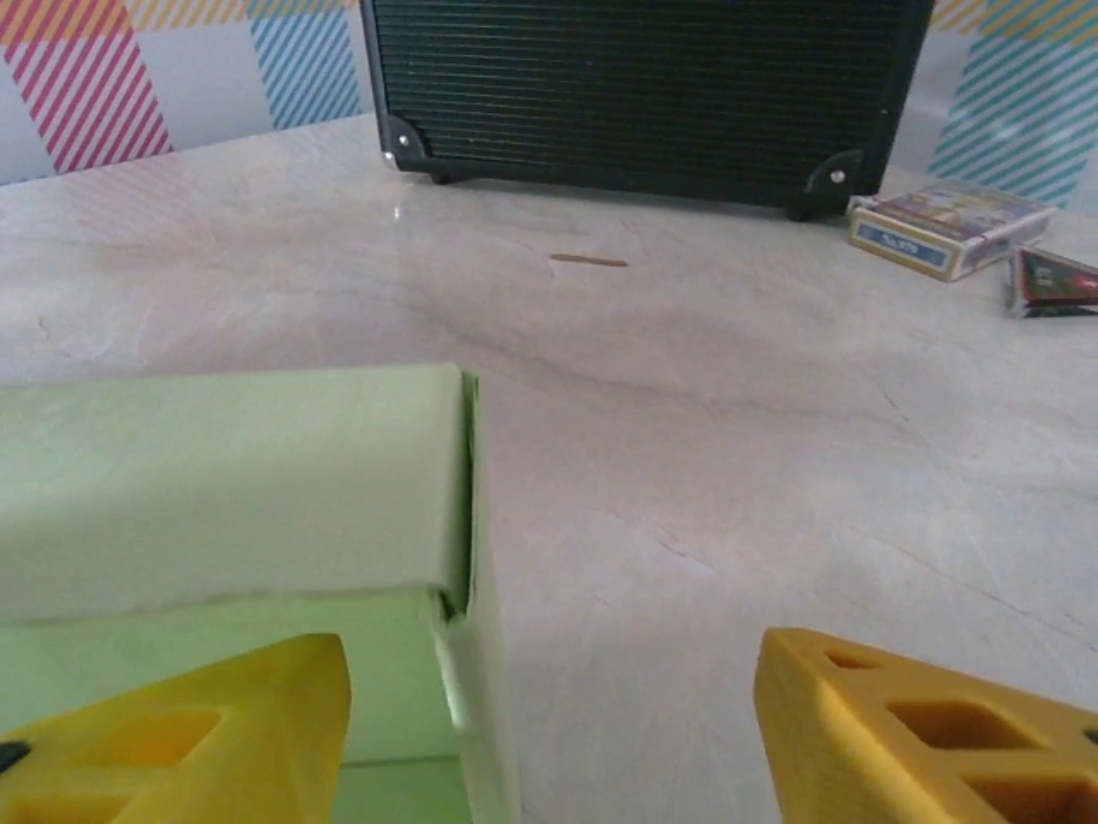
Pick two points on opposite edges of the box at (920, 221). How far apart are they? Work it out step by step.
Actual size ≈ 7.4 cm
Edges: (861, 204), (1011, 247)
Size in the image = √((1011 - 861)² + (247 - 204)²) = 156 px
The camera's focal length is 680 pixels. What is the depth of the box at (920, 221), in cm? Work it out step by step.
Depth = focal length · actual size / size in the image = 680 · 7.4 / 156 = 32.3 cm
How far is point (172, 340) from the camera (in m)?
0.290
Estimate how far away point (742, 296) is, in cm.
31.5
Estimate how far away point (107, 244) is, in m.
0.373
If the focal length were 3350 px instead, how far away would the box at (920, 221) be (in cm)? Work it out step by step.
Depth = focal length · actual size / size in the image = 3350 · 7.4 / 156 = 158.9 cm
